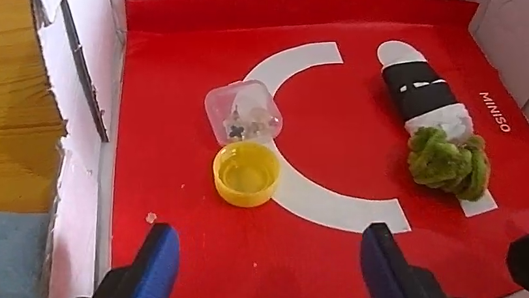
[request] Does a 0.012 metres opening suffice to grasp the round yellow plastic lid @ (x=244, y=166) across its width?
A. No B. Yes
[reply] A.
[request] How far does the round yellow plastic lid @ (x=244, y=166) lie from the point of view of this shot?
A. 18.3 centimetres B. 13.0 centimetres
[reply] A.
